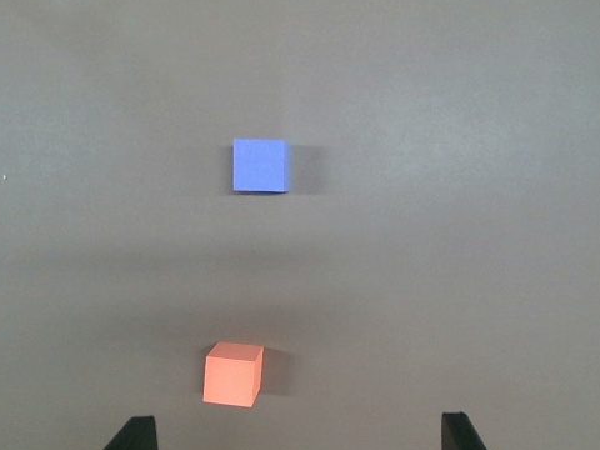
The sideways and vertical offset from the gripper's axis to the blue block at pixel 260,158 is 7 centimeters to the left and 12 centimeters up.
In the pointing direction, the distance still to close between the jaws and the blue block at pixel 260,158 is 41 centimeters.
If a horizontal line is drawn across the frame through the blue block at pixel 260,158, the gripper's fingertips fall below it.
